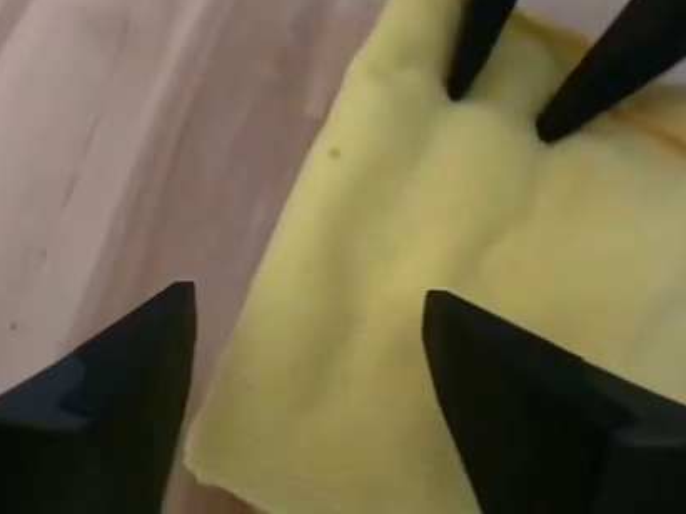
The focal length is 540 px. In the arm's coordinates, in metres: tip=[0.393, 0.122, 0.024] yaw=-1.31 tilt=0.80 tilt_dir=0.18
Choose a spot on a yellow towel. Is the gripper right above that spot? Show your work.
Yellow towel: at (611, 236)
Going straight down, the gripper lands at: (301, 332)
Gap right in the image: about 0.090 m
Gap up in the image: about 0.030 m
Image right, in the arm's axes = (cos(yaw), sin(yaw)) = (cos(-1.31), sin(-1.31)) = (0.258, -0.966)
Image up, in the arm's axes = (-sin(yaw), cos(yaw)) = (0.966, 0.258)
Move = gap right * image right + gap up * image up = 0.090 * (0.258, -0.966) + 0.030 * (0.966, 0.258) = (0.052, -0.079) m
New position = tip + move = (0.393, 0.122) + (0.052, -0.079) = (0.445, 0.043) m
Length of the move = sqrt(0.052^2 + (-0.079)^2) = 0.095 m
Lined up (within 0.02 m)? 0.095 >= 0.02, so no
